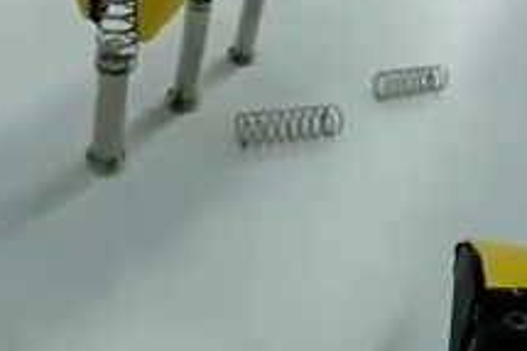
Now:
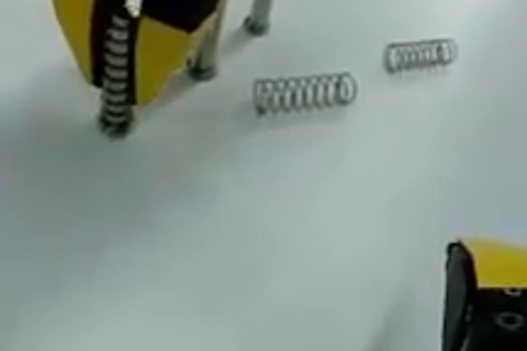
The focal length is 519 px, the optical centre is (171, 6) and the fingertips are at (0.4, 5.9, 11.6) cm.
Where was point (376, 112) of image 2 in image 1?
[365, 142]
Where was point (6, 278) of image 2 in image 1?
[4, 305]
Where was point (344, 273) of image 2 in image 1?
[334, 303]
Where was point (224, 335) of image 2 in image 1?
out of view
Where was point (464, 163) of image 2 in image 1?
[456, 190]
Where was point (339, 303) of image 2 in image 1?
[336, 328]
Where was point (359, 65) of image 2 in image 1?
[346, 95]
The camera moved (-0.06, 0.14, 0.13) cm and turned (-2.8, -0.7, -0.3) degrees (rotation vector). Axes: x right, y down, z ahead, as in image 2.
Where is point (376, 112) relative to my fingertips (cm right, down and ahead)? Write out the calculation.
Same point in image 1: (365, 142)
Lens distortion: too large to triangulate
Estimated depth ≈ 24.9 cm
Right of the camera ≈ 10.6 cm
Down from the camera ≈ 5.5 cm
Offset = (right, down, depth) - fingertips = (10.6, 5.5, 24.9) - (0.4, 5.9, 11.6) = (10.2, -0.4, 13.3) cm
Between the fingers? no
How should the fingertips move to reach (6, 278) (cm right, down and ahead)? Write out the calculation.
Same point in image 1: (4, 305)
Lens distortion: too large to triangulate
Estimated depth ≈ 15.1 cm
Right of the camera ≈ -5.6 cm
Down from the camera ≈ 9.1 cm
Offset = (right, down, depth) - fingertips = (-5.6, 9.1, 15.1) - (0.4, 5.9, 11.6) = (-6.0, 3.2, 3.5) cm
Between the fingers? no
